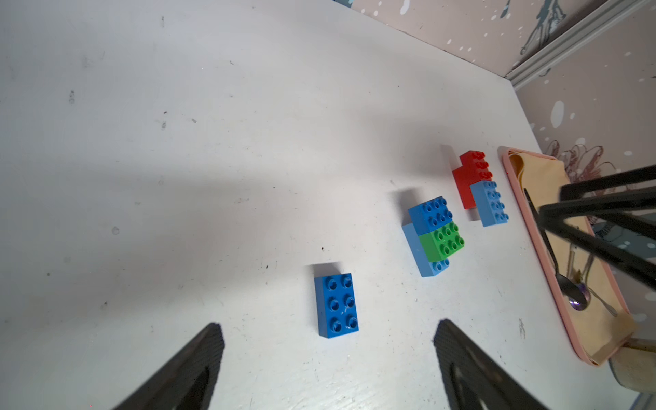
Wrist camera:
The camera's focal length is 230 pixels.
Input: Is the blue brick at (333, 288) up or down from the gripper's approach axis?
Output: down
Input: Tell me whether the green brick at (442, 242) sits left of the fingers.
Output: no
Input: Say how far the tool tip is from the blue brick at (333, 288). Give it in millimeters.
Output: 118
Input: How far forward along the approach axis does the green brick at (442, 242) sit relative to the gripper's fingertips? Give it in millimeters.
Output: 156
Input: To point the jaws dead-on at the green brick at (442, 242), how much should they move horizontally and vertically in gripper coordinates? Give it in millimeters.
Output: right 135 / down 74
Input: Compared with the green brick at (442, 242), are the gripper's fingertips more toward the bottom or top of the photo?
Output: bottom
